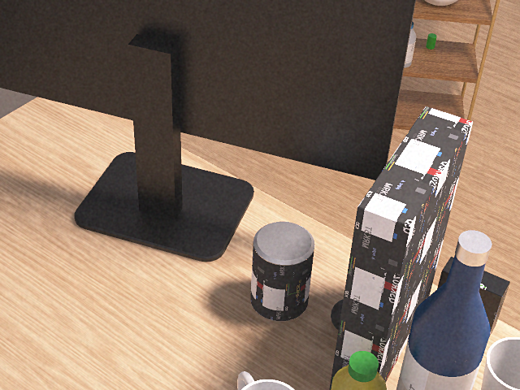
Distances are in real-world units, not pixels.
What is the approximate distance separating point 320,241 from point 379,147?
20.6 cm

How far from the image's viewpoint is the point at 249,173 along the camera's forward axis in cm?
267.6

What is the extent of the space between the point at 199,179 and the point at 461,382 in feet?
1.78

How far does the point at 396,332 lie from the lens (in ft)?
3.29

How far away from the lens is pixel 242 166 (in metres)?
2.70

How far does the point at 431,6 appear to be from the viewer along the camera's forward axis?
2.62 meters

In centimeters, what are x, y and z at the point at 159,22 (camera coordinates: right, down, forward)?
(-12.0, -20.6, 107.0)

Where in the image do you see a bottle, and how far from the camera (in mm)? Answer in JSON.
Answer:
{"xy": [450, 325], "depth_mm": 856}

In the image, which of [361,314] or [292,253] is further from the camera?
[292,253]

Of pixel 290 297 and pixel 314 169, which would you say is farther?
pixel 314 169

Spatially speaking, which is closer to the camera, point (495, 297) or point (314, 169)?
point (495, 297)

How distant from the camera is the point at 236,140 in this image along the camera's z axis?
1148mm

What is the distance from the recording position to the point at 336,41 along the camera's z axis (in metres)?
1.01

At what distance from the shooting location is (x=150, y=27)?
42.48 inches

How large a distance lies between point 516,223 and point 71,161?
159.1 centimetres

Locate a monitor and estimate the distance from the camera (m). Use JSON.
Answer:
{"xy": [213, 89], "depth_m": 1.108}

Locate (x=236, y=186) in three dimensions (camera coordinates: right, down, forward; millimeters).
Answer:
(-33, -12, 1298)

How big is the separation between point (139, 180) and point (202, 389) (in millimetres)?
314

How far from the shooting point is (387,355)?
100.0cm
